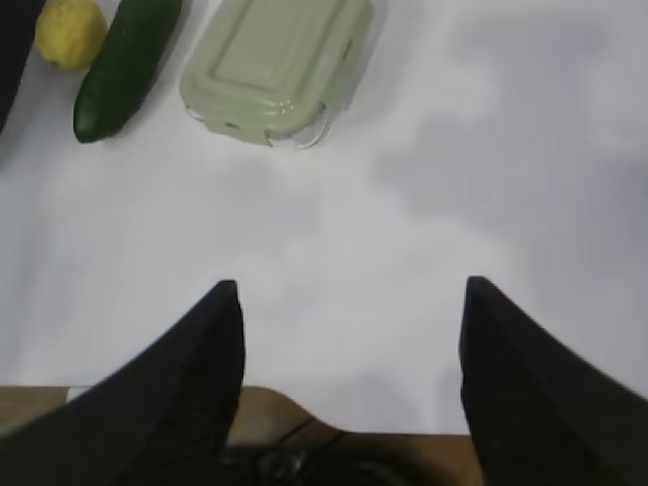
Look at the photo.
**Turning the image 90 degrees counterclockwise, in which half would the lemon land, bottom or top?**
bottom

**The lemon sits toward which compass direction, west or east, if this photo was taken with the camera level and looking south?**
east

